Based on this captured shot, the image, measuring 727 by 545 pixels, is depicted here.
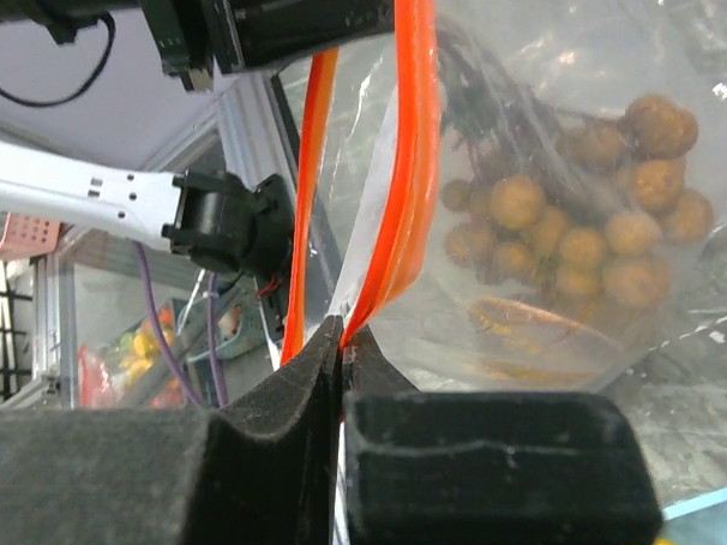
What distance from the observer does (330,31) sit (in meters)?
0.190

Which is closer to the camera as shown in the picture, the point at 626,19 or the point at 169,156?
the point at 626,19

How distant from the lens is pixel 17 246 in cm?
78.9

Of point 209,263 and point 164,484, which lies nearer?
point 164,484

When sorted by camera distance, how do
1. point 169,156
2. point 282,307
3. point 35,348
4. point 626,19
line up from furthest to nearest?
point 35,348 > point 169,156 > point 282,307 > point 626,19

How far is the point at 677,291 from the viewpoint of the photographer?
1.112ft

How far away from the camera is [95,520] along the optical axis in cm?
2.9

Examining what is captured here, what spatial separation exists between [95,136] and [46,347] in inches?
14.11

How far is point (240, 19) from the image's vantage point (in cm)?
17.2

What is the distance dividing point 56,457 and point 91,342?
86.3cm

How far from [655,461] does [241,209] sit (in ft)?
1.279

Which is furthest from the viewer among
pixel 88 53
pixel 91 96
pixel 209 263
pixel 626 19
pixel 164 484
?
pixel 91 96

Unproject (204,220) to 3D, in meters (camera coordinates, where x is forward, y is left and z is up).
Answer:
(0.425, 0.144, 0.047)

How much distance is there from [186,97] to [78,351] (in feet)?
1.438

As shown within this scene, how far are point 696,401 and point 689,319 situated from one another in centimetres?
5.6

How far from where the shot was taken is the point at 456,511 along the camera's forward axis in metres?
0.031

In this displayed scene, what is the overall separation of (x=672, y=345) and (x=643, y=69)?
0.211 metres

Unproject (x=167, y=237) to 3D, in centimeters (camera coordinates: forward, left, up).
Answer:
(40.8, 17.0, 3.1)

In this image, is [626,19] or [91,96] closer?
[626,19]

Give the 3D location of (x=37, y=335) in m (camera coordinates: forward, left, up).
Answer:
(0.797, 0.554, -0.107)

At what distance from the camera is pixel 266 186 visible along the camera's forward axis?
1.889 ft

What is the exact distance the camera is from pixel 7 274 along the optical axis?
2580 mm

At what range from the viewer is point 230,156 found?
0.641 metres
